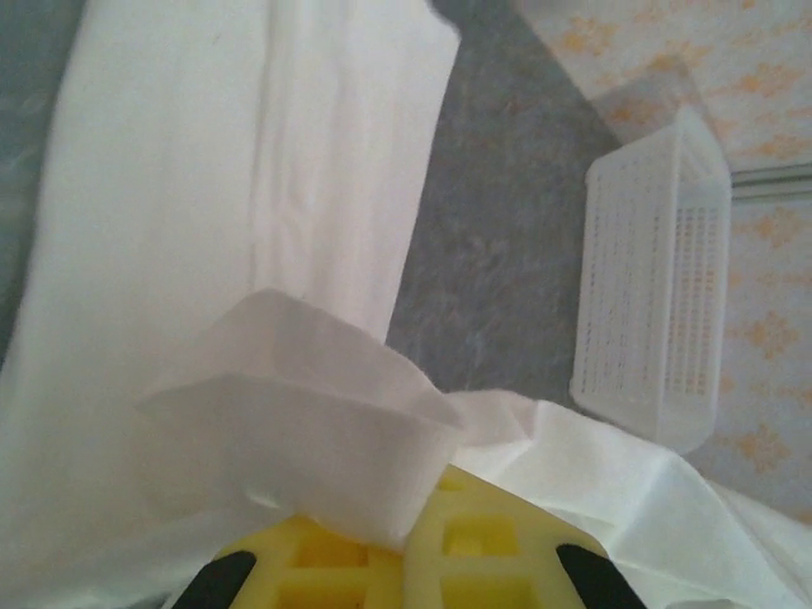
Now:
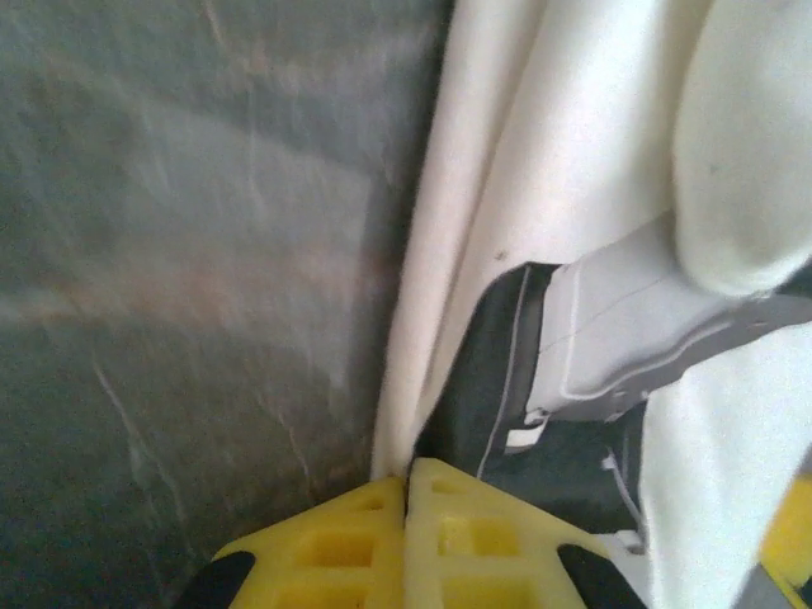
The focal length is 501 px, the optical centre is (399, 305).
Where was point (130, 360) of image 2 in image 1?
out of view
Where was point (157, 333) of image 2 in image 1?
out of view
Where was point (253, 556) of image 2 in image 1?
on the gripper
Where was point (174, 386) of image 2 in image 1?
out of view
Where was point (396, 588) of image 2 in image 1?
on the gripper
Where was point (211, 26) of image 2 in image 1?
out of view
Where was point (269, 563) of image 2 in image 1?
on the gripper
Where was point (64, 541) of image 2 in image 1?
out of view
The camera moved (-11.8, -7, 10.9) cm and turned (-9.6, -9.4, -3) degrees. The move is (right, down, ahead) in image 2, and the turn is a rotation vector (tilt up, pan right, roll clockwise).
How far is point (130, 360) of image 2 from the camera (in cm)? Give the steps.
In image 1: out of view, so can't triangulate
Estimated depth ≈ 6.4 cm
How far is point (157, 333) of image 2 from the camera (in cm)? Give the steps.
In image 1: out of view, so can't triangulate
Estimated depth ≈ 6.5 cm
